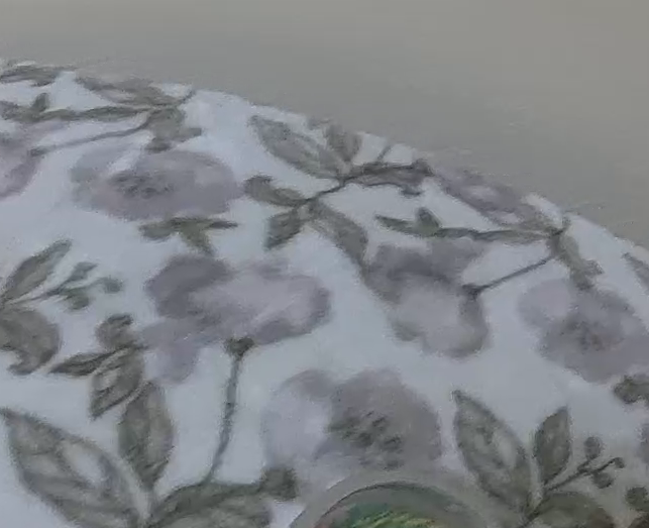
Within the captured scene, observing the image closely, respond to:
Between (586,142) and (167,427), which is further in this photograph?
(586,142)

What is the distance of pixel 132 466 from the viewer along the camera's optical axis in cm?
17.6

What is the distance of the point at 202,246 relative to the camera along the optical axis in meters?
0.25

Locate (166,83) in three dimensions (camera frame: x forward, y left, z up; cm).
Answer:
(34.1, 8.7, 10.8)

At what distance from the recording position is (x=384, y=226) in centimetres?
28.3

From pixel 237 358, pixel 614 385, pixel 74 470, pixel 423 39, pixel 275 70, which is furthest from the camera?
pixel 275 70

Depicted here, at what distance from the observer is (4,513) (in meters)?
0.16

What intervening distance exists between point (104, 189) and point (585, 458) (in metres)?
0.23

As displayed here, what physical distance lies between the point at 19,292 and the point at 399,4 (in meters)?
0.23

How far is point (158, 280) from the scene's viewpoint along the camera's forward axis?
0.759ft

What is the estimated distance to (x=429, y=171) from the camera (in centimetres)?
32.7

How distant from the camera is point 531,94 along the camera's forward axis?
0.32 m

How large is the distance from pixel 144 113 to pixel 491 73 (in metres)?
0.18

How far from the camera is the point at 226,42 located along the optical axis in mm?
331

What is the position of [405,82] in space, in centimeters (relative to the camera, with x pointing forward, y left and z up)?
(32.6, -4.3, 10.0)

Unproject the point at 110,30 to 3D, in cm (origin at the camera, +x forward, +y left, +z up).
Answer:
(33.4, 11.9, 14.5)

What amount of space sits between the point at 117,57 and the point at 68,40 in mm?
34

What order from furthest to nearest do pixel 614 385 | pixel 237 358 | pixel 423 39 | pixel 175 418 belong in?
1. pixel 423 39
2. pixel 614 385
3. pixel 237 358
4. pixel 175 418

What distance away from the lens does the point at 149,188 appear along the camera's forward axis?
0.27 meters

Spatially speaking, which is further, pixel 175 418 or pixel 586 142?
pixel 586 142

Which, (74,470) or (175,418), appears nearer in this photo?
(74,470)

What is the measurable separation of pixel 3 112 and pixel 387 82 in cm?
20.2

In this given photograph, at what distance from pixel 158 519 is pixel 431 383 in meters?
0.11
